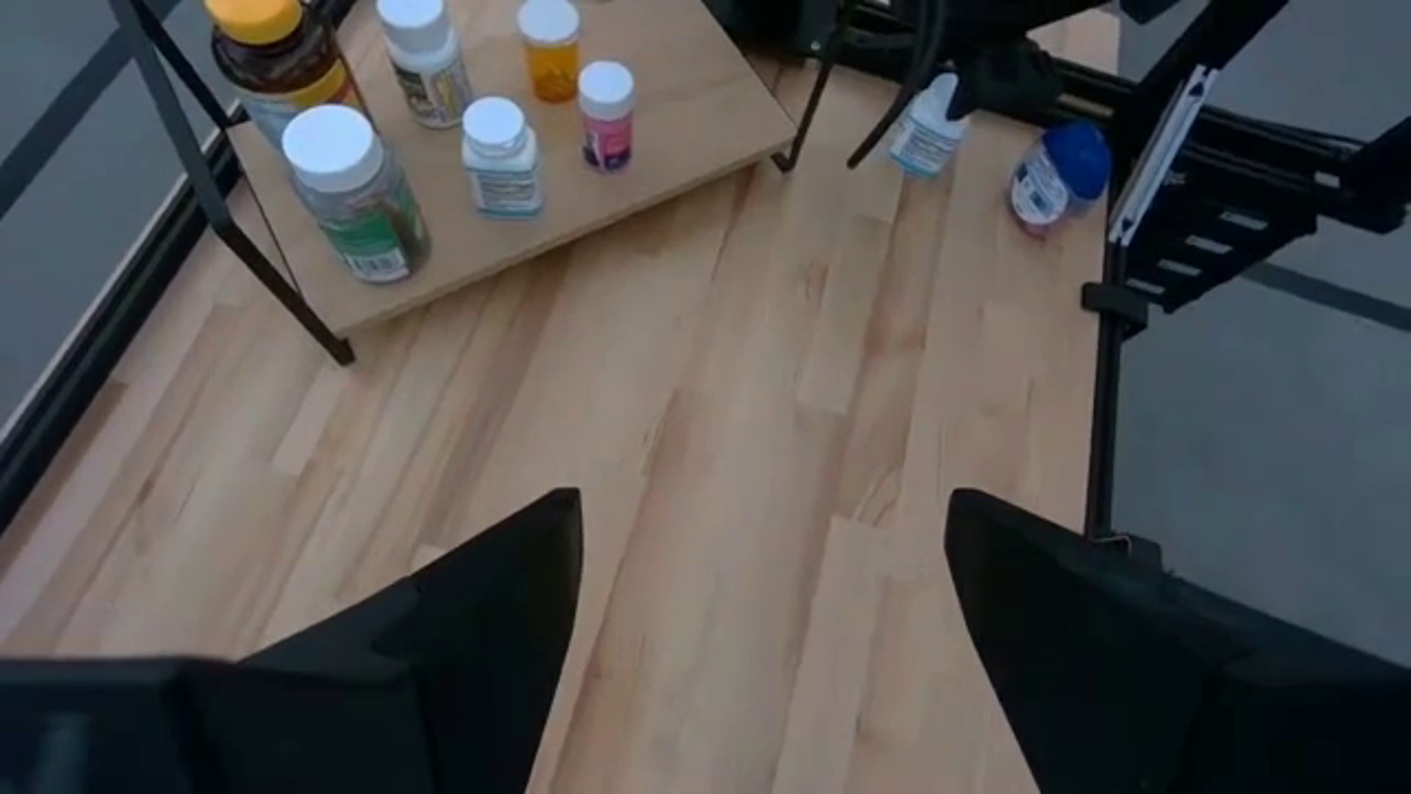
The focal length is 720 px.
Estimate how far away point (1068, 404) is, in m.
0.592
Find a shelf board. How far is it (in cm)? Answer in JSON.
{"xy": [713, 122], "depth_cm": 59.0}
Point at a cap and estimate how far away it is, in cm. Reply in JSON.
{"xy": [331, 144], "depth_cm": 40.5}
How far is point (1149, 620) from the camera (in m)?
0.066
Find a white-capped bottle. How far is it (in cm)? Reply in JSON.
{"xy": [497, 146], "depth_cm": 46.3}
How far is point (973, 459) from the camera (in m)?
0.564
